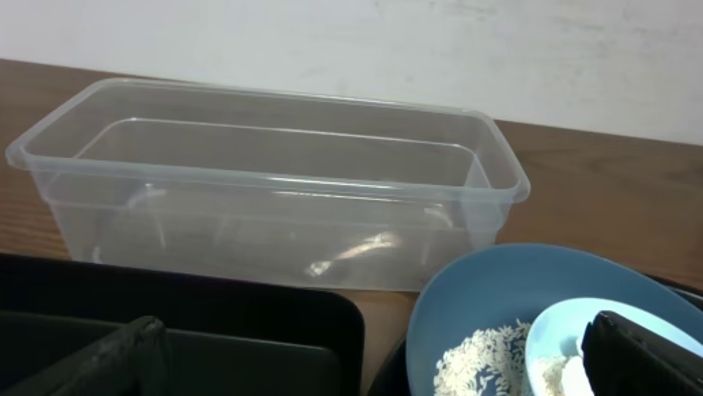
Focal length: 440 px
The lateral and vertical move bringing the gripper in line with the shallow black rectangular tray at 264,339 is 0.071 m left and 0.137 m down.
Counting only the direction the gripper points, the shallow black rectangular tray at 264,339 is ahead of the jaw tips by 0.133 m.
